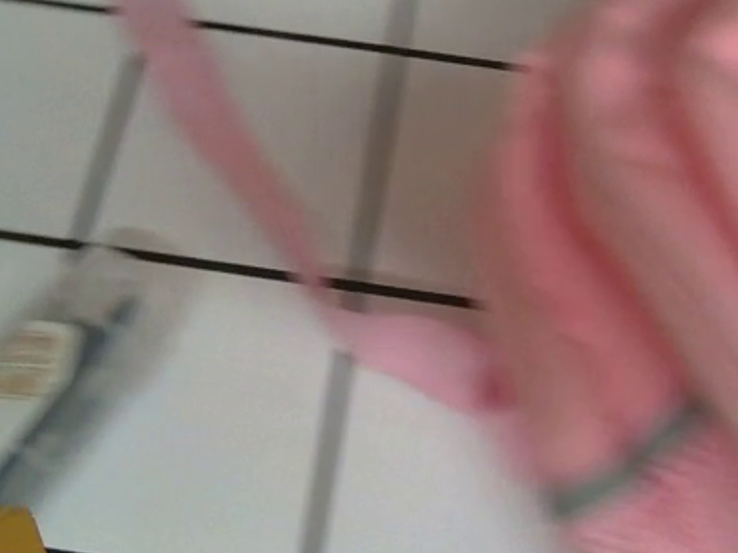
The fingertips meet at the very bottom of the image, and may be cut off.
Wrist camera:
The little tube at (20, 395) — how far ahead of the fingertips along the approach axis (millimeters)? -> Roughly 117 millimeters ahead of the tips.
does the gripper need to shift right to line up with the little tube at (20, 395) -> no
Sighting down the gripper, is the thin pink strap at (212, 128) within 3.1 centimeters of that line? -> no
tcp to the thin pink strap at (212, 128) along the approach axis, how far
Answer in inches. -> Approximately 8.2 inches.
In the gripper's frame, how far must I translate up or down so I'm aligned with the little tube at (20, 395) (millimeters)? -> It's 61 millimeters down in the gripper's frame.
